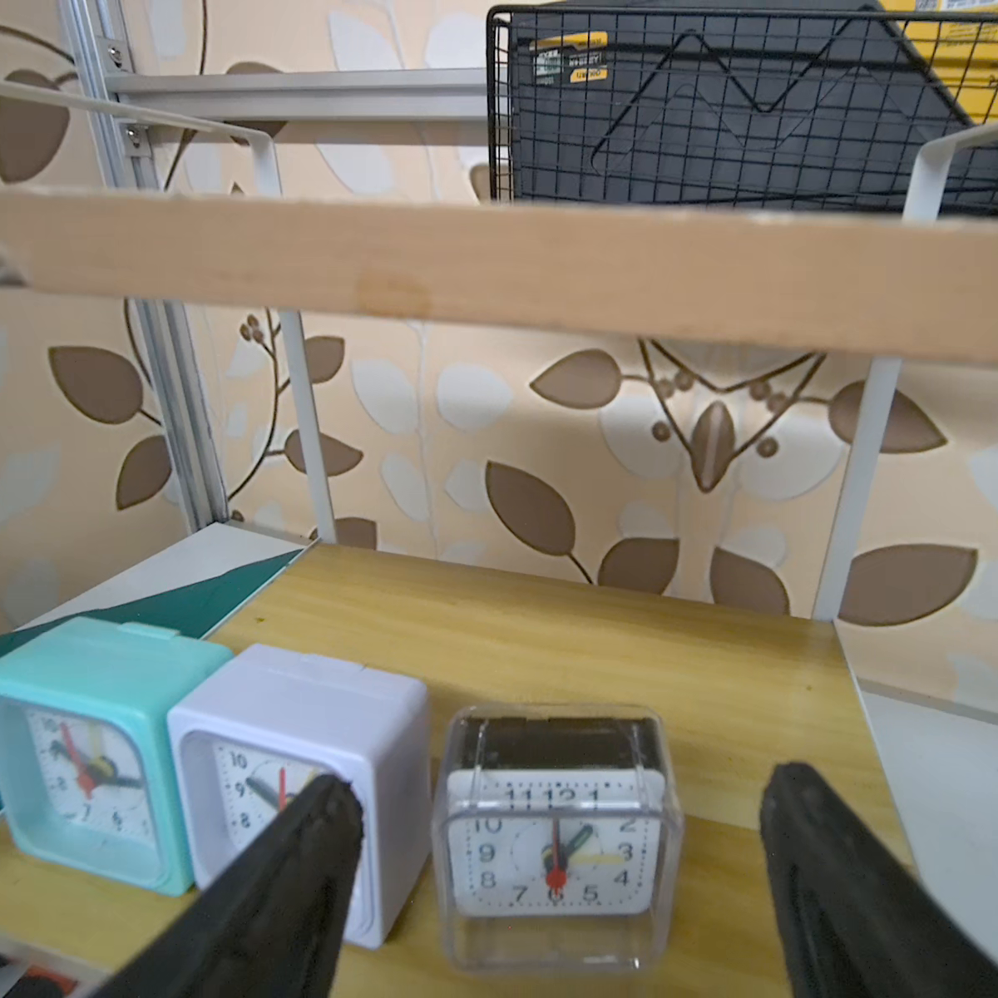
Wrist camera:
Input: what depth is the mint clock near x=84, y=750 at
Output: About 5.9 in.
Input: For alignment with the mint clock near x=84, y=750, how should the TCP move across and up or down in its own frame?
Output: Move 5.0 in to the left and 1.5 in down.
